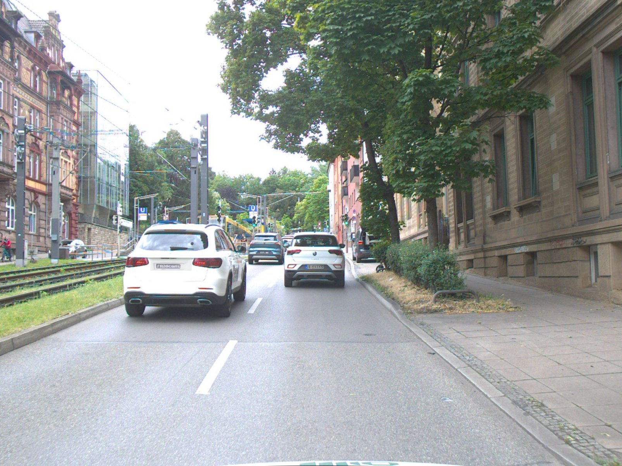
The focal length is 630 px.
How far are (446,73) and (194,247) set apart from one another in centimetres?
543

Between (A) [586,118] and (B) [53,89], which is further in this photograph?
(B) [53,89]

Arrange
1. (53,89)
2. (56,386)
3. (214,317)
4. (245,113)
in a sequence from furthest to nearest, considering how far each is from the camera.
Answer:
(53,89) > (245,113) > (214,317) > (56,386)

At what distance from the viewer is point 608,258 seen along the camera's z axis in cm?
1140

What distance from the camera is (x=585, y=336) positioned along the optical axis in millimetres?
8542

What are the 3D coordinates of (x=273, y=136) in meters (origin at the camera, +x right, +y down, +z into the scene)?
(-1.17, -2.84, 19.39)

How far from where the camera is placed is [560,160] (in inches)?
534

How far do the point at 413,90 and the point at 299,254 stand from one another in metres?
7.35

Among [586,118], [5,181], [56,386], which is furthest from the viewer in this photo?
[5,181]

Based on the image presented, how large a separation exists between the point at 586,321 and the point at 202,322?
6.16 m

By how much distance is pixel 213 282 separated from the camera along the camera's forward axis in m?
10.2

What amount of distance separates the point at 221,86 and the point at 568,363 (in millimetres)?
15964

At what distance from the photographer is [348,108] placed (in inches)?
633

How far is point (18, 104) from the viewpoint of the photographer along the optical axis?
52075 millimetres

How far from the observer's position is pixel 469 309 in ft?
37.6

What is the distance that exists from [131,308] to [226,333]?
182 centimetres

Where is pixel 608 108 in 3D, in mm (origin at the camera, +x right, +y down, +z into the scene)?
(5505, -2202, 11575)

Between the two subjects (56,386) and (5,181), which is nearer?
(56,386)

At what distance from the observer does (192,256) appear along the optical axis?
1016 cm

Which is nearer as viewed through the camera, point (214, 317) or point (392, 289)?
point (214, 317)

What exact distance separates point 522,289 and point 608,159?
413cm

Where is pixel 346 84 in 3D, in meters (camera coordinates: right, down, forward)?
(0.83, -3.27, 14.50)

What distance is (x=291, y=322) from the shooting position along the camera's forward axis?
1092cm
